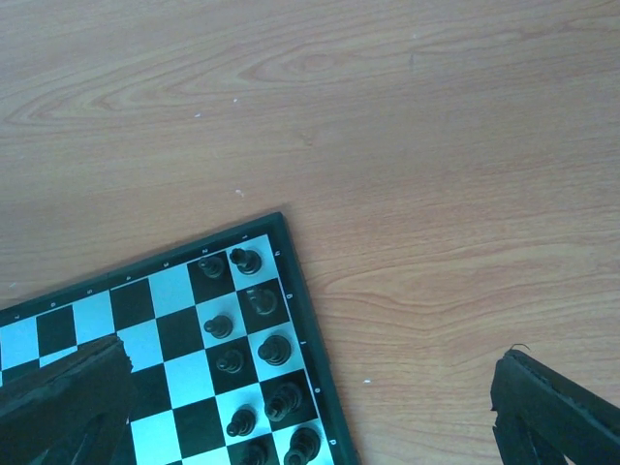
[request] Along the viewing direction, how far away is the spot at pixel (490, 138)?
A) 284 millimeters
B) 514 millimeters
[reply] A
[request] From where this photo was taken, how far away is the spot at pixel (424, 286)?
A) 422 millimeters
B) 265 millimeters
[reply] B
[request] distance camera the spot at pixel (408, 352)
A) 256 millimeters
B) 132 millimeters
[reply] A
[request] What's the z-distance of the spot at pixel (311, 330) from the camera?
A) 45 millimeters
B) 254 millimeters
C) 142 millimeters
D) 80 millimeters
[reply] B
